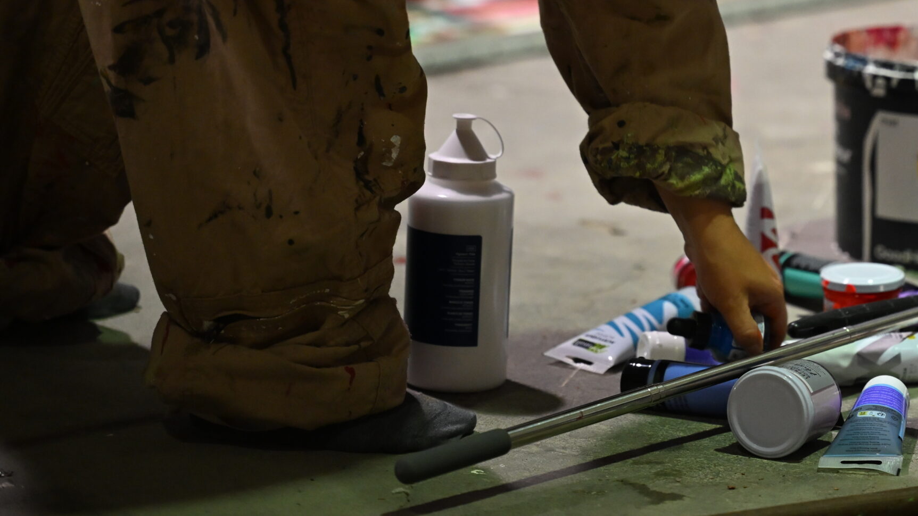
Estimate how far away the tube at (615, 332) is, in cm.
345.9
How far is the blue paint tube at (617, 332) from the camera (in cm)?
345.9
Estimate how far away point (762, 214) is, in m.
3.514
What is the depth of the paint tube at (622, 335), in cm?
345.9
